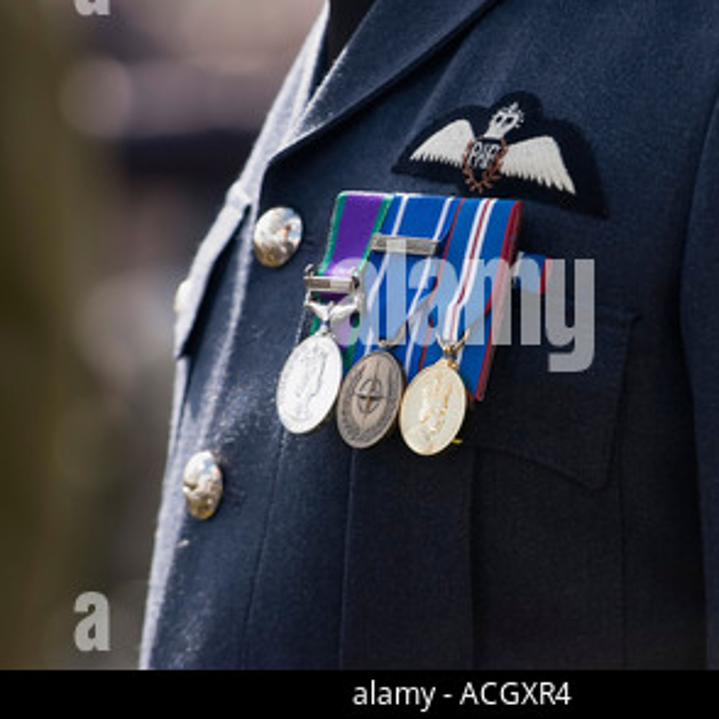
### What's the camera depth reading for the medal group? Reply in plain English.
About 86.7 cm from the camera.

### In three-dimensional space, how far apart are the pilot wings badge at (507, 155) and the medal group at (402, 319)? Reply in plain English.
The distance is about 6.8 cm.

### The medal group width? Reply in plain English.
It measures about 9.2 cm.

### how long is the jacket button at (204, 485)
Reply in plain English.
close to 2.5 cm

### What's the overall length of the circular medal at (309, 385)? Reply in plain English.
It's 3.6 cm long.

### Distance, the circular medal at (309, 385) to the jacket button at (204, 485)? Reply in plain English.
My estimate is 6.9 cm.

